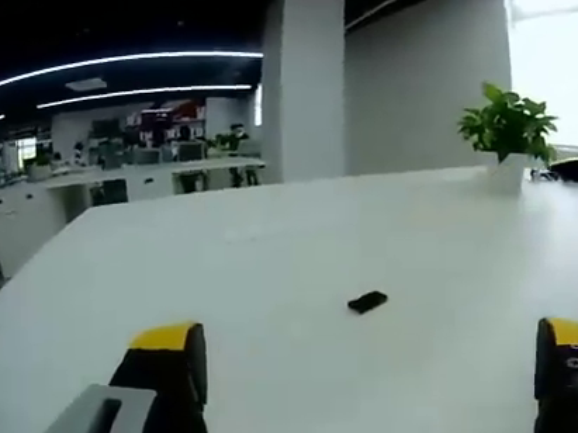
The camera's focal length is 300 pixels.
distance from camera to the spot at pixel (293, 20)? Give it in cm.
270.8 cm, roughly.
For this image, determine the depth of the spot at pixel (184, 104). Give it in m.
5.071 m, roughly.
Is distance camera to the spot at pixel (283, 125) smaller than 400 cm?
Yep.
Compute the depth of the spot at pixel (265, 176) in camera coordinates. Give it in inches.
About 134.4 in.
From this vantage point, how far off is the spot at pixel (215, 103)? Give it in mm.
Close to 5122 mm.
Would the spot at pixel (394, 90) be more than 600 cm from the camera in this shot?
Nope.
